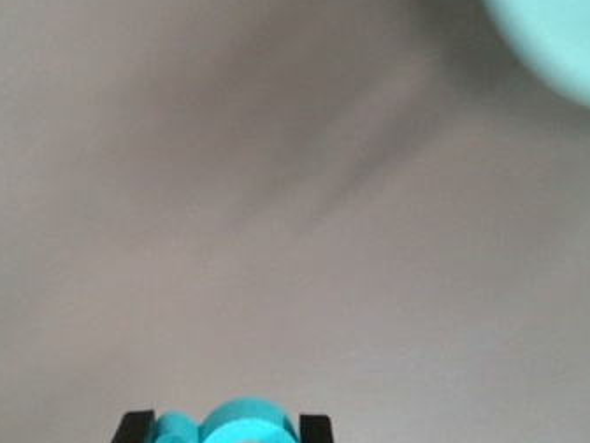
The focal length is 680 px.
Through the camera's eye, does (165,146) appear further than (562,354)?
No

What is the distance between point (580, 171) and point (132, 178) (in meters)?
0.187

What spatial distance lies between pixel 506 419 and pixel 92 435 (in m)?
0.212

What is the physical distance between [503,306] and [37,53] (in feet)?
0.753

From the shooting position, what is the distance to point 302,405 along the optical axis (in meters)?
0.317

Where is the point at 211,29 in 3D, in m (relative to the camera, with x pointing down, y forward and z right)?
(-0.063, 0.221, -0.027)

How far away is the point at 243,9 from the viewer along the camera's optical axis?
220 millimetres

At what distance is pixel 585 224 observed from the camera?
1.014ft

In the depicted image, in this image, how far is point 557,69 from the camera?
231mm

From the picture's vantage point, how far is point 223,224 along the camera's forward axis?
25.8cm

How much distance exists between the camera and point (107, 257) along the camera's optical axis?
25.1cm

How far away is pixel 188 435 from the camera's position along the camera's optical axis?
0.489ft

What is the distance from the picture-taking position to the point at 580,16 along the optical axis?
0.792ft

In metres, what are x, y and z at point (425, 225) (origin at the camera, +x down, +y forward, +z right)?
(0.002, 0.285, 0.054)

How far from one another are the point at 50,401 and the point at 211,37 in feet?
0.532

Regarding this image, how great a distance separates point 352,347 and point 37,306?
0.445 feet

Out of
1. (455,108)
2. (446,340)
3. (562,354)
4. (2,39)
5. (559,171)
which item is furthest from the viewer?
(562,354)

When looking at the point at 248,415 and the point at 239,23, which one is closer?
the point at 248,415

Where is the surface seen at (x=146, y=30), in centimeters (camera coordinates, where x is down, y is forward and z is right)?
(-6.1, 21.5, -4.8)

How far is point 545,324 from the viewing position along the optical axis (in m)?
0.335

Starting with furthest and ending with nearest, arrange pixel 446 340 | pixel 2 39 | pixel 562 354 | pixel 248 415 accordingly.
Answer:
pixel 562 354
pixel 446 340
pixel 2 39
pixel 248 415

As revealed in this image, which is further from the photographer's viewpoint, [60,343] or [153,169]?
[60,343]

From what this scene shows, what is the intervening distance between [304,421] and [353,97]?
13.1cm
